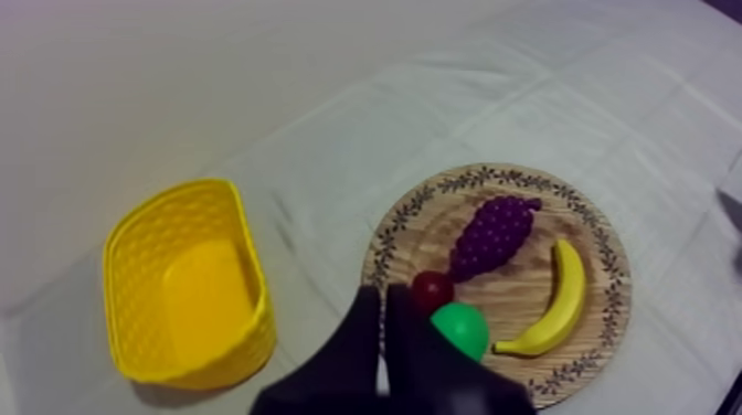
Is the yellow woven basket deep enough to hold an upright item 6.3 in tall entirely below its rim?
no
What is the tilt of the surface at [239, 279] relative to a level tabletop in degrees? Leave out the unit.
3
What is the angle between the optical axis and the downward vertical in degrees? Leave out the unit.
36
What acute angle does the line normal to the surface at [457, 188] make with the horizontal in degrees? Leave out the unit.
83
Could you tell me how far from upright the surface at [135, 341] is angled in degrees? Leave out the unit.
10
